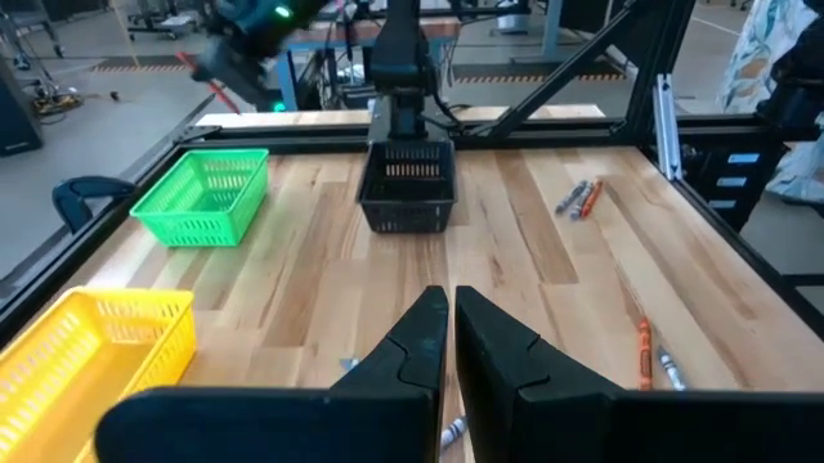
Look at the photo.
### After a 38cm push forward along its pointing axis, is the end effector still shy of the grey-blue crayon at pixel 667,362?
No.

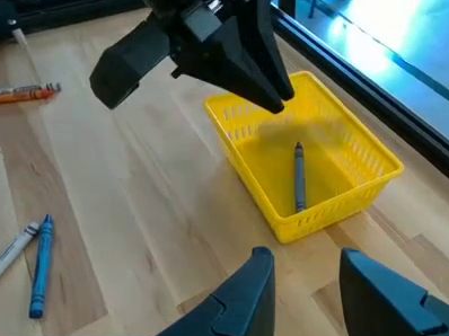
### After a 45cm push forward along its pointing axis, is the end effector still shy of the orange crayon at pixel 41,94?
No.

